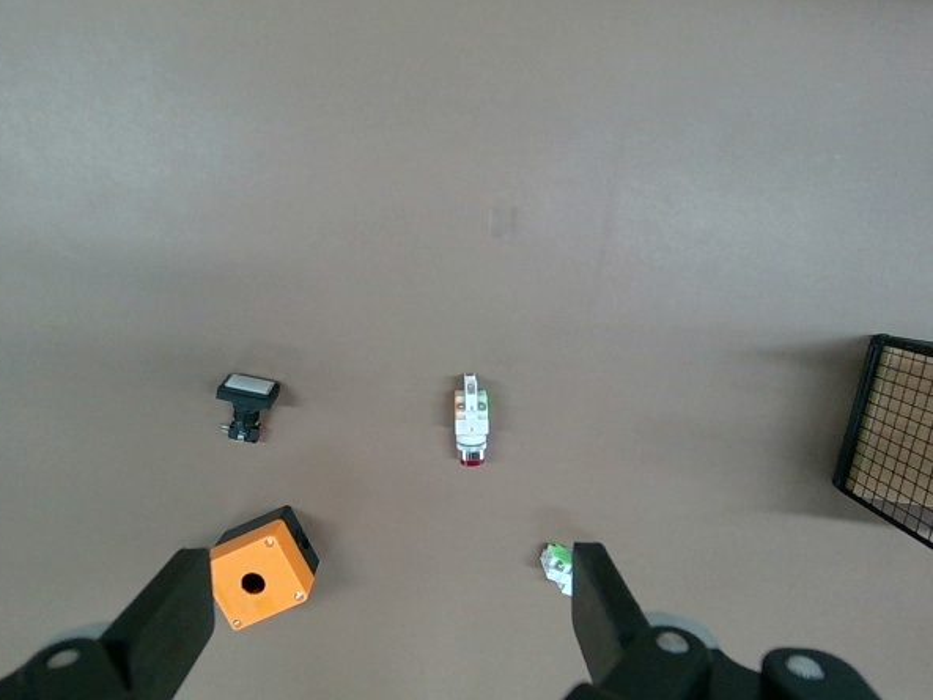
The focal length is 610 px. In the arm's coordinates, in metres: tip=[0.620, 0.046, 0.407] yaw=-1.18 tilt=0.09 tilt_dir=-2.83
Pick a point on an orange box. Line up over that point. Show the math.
Orange box: pixel (263, 562)
Going straight down, the gripper lands at: (426, 319)
Gap right in the image ≈ -0.149 m
Gap up in the image ≈ -0.208 m
Image right, in the arm's axes = (cos(yaw), sin(yaw)) = (cos(-1.18), sin(-1.18)) = (0.381, -0.925)
Image up, in the arm's axes = (-sin(yaw), cos(yaw)) = (0.925, 0.381)
Move = gap right × image right + gap up × image up = -0.149 × (0.381, -0.925) + (-0.208) × (0.925, 0.381) = (-0.249, 0.059) m
Goal = tip + move = (0.620, 0.046) + (-0.249, 0.059) = (0.371, 0.105) m
Distance to move = √((-0.249)² + 0.059²) = 0.256 m
Lined up before the move (within 0.02 m)? 0.256 ≥ 0.02, so no
